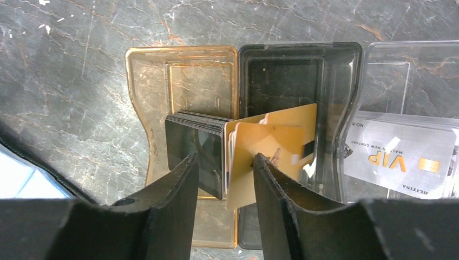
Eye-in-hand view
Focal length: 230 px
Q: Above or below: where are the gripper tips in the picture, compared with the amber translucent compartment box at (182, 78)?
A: In the picture, the gripper tips are below the amber translucent compartment box at (182, 78).
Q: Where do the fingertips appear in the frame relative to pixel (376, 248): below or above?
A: In the frame, the fingertips are above pixel (376, 248).
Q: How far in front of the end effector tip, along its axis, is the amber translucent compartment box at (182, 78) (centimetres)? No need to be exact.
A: The amber translucent compartment box at (182, 78) is 10 centimetres ahead.
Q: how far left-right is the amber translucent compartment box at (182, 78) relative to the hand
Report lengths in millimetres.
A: 44 millimetres to the left or so.
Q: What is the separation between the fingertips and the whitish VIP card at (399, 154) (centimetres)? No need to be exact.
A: Estimated at 13 centimetres.
